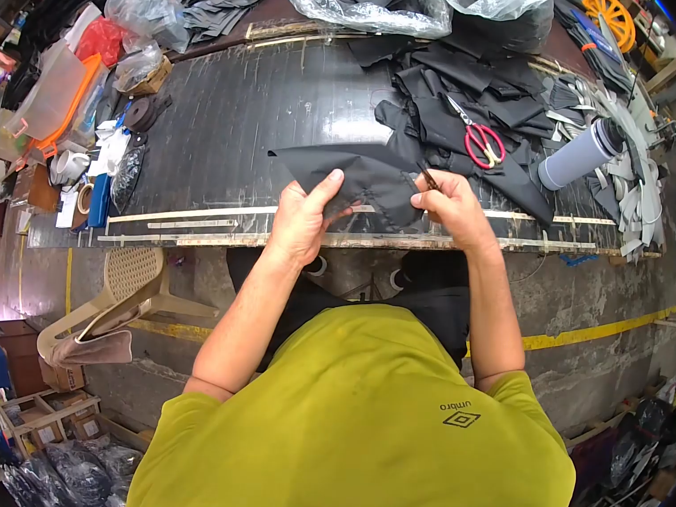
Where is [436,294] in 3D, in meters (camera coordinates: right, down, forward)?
(0.215, 0.089, 0.567)

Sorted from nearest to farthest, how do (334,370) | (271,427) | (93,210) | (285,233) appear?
(271,427)
(334,370)
(285,233)
(93,210)

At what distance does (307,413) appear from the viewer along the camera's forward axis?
22.9 centimetres

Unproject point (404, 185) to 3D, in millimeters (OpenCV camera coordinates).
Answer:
(84, -86, 330)

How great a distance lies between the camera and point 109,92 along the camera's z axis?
53.3 centimetres

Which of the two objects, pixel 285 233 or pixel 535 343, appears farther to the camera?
pixel 535 343

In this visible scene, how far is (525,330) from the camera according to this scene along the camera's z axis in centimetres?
116.7

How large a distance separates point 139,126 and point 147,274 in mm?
580

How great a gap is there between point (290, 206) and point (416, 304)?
1.246 ft

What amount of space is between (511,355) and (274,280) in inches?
14.47

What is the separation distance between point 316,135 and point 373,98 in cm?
16.3

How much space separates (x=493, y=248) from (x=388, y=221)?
14.3cm

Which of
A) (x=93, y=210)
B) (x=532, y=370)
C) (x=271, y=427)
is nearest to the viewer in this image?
(x=271, y=427)

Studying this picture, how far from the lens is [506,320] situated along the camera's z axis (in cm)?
33.4

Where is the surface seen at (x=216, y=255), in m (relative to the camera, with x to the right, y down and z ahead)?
(-0.655, 0.009, 1.370)

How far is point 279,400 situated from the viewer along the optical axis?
0.800 feet

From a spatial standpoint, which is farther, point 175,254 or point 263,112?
point 175,254

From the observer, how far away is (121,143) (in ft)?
1.878

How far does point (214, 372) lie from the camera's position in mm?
339

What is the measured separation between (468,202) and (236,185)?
0.446 m

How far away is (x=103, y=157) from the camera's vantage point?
56.6 centimetres

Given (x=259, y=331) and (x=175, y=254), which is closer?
(x=259, y=331)

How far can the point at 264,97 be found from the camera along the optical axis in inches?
22.30
